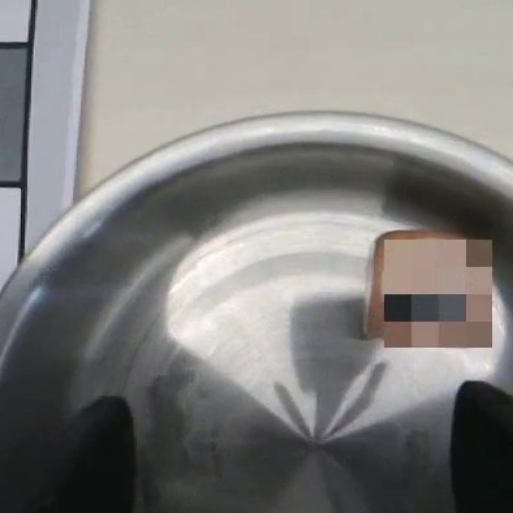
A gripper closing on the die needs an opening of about 3.0 centimetres.
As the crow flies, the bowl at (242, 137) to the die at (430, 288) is 6.0 centimetres.
